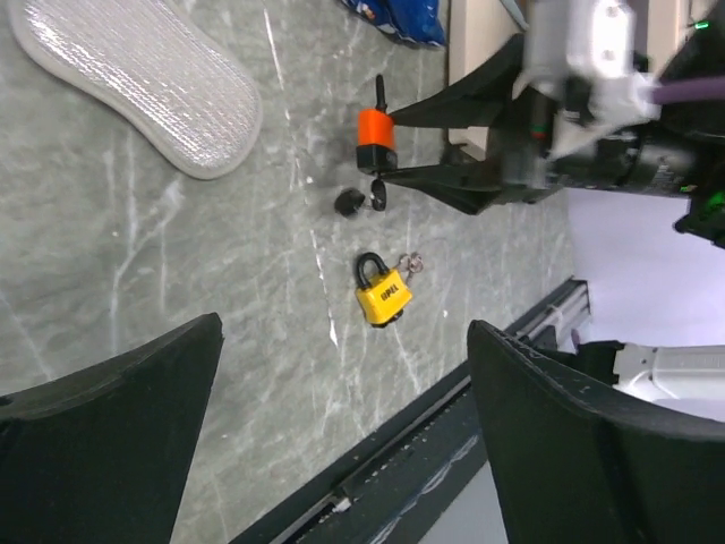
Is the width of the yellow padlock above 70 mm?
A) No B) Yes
A)

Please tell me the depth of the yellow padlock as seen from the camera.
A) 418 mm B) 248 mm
A)

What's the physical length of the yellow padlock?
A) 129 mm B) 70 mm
B)

